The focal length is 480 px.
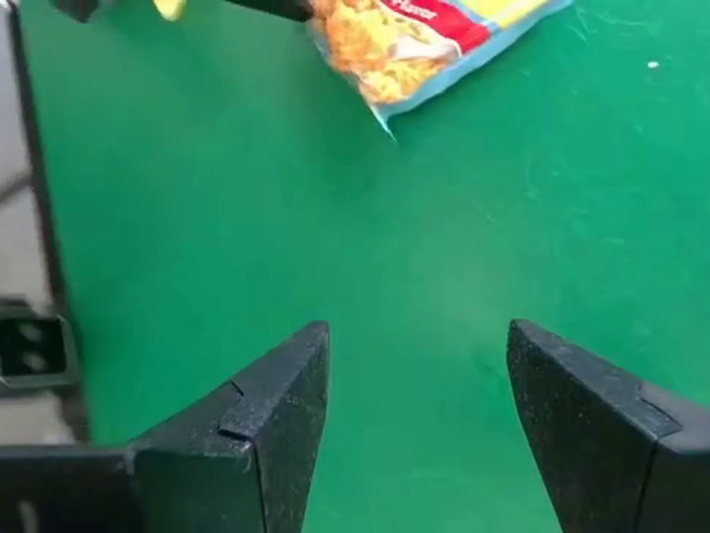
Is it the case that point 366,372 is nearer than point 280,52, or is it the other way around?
point 366,372

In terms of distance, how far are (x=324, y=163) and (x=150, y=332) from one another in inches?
5.66

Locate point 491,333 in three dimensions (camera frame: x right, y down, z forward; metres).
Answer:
(0.063, 0.031, 0.218)

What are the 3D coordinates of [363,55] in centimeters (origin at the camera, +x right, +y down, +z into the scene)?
(0.4, -10.1, 23.0)

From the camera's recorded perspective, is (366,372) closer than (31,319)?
Yes

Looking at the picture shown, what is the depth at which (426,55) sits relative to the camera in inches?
8.83

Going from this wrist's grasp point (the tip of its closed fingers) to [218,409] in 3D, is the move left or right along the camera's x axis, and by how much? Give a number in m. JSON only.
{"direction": "left", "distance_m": 0.036}

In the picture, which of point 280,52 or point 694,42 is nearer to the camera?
point 694,42

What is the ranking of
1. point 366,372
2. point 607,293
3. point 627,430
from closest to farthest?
1. point 627,430
2. point 607,293
3. point 366,372

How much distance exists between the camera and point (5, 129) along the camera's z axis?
0.38m

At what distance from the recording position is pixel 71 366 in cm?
29.6

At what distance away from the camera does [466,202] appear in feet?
0.77

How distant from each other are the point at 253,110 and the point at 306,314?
5.14 inches

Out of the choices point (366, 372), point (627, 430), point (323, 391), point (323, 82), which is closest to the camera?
point (627, 430)

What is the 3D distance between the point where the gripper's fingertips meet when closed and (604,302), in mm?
131

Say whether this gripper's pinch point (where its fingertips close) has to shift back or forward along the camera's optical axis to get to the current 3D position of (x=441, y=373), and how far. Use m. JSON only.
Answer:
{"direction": "forward", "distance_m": 0.115}

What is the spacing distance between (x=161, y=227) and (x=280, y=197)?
0.08m

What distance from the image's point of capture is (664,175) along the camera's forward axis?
202mm

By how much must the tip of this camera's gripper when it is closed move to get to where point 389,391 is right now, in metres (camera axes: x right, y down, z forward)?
(0.000, 0.041, 0.123)

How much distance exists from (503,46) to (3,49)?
401 millimetres

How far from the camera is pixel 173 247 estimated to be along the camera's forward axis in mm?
298

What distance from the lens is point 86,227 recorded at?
1.079 feet

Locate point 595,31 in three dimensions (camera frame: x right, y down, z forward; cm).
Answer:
(11.6, -11.3, 22.5)

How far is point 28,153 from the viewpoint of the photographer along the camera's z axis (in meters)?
0.37

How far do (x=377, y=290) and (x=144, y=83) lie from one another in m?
0.23

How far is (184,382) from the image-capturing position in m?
0.28

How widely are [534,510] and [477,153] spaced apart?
16.4cm
